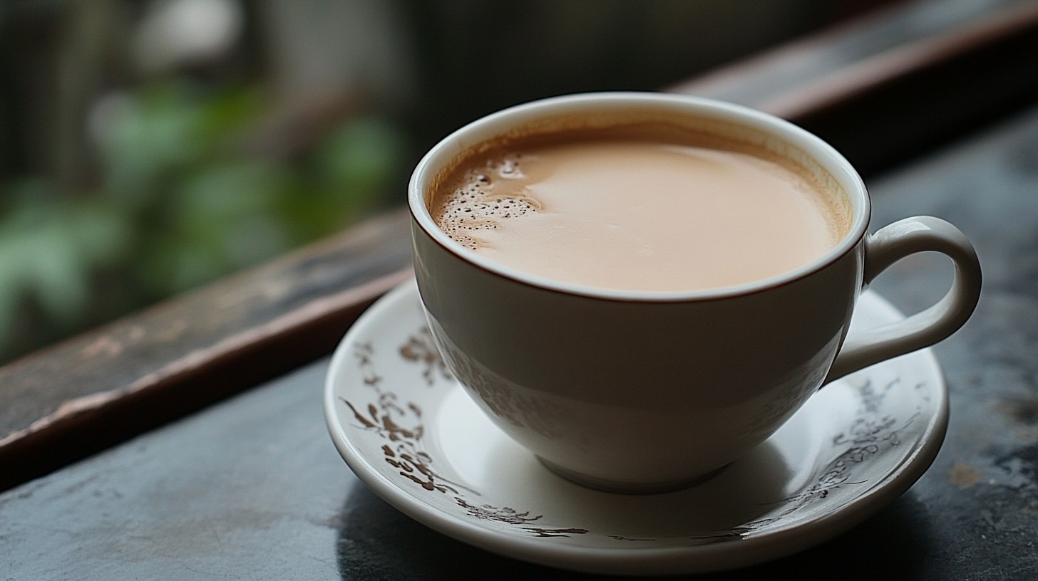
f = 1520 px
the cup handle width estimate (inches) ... 0.9
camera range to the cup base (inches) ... 12.3
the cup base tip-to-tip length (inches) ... 1.5
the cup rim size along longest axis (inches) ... 3.9
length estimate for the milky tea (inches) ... 3.7
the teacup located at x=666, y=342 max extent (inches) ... 4.1
